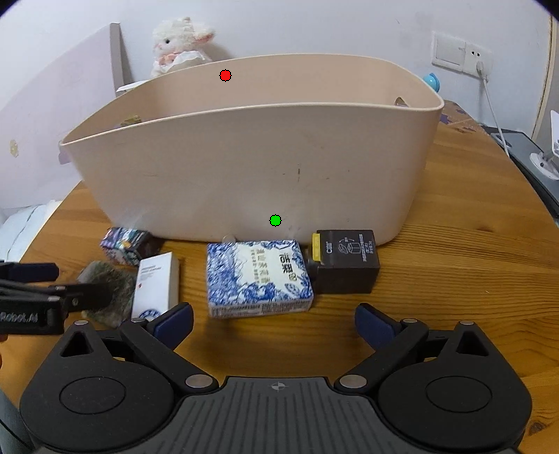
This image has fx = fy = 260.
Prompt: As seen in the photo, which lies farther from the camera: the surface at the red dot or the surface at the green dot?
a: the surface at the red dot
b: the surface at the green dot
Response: a

